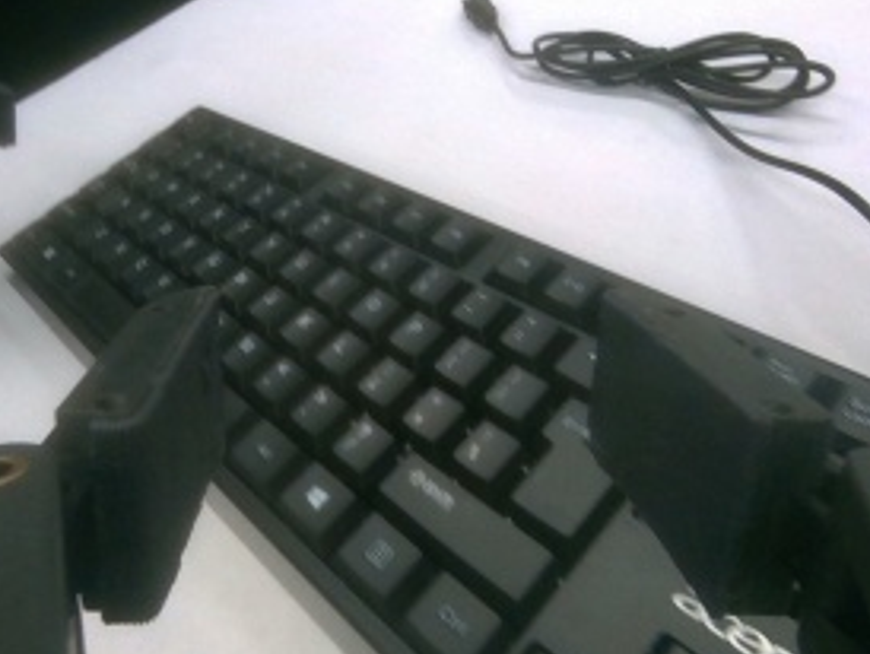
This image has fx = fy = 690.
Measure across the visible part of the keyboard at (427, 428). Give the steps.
Real size: about 12.4 cm
Edge pixels: (291, 558), (597, 267)
Apparent size = sqrt((597 - 291)^2 + (558 - 267)^2) = 422 px
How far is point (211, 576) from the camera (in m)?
0.20
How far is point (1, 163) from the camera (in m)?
0.43
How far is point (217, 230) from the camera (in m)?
0.28
